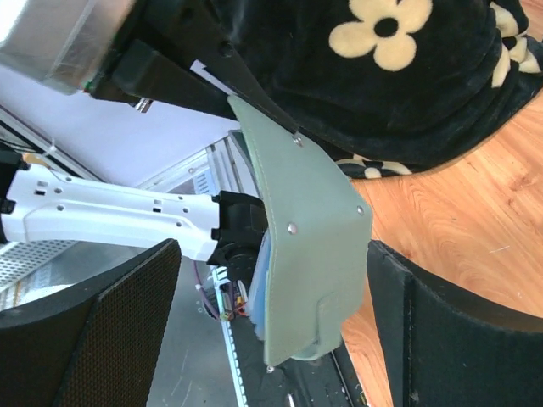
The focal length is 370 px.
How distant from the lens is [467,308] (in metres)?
0.077

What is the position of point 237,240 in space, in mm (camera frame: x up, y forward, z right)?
(-40, 399, -37)

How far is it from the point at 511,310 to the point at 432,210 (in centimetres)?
42.6

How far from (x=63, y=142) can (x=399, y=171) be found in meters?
0.555

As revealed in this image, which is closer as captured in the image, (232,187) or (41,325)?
(41,325)

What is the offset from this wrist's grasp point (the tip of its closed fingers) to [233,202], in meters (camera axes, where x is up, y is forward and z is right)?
(0.020, 0.277, -0.044)

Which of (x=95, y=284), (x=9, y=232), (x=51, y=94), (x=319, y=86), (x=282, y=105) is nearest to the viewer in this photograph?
(x=95, y=284)

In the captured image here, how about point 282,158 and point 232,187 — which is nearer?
point 282,158

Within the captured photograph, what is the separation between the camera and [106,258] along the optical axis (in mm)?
679

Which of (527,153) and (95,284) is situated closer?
(95,284)

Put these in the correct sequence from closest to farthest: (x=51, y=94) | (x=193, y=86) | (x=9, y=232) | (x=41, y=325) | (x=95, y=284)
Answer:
(x=41, y=325) → (x=95, y=284) → (x=193, y=86) → (x=9, y=232) → (x=51, y=94)

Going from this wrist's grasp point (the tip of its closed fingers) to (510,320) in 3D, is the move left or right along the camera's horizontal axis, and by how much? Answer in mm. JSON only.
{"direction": "right", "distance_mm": 44}

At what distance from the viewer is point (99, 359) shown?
0.288ft

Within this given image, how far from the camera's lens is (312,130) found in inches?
19.18

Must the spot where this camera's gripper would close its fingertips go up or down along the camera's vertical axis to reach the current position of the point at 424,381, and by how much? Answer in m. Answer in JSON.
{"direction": "down", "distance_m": 0.024}

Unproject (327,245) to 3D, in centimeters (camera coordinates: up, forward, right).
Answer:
(-2.4, 21.3, 3.3)

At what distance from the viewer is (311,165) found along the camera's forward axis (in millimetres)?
231

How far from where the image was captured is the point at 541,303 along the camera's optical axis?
1.206 feet

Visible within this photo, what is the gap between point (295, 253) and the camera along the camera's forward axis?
0.622ft

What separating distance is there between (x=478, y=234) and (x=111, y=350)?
1.461 ft

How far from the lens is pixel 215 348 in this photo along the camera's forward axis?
0.497 m

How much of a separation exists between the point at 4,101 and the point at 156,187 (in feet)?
0.896

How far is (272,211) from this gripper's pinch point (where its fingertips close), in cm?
3.6

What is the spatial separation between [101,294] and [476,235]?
0.447 meters

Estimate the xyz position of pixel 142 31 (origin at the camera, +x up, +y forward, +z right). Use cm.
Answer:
(7.1, 15.1, -5.3)

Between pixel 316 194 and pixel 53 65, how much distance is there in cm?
14.8

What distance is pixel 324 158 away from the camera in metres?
0.251
